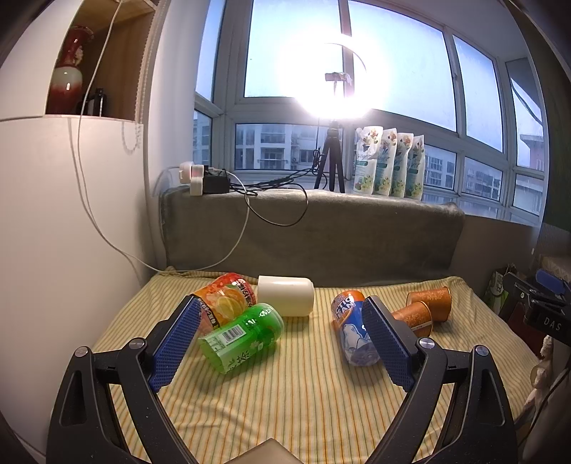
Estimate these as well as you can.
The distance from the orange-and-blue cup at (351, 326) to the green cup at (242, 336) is 6.0 inches.
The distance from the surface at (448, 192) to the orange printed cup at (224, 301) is 62.2 inches.
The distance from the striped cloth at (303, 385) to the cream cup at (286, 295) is 6.0 inches.
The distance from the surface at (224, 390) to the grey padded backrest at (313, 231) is 14.7 inches.
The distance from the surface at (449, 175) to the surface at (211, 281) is 63.7 inches.
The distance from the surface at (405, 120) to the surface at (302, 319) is 52.6 inches.
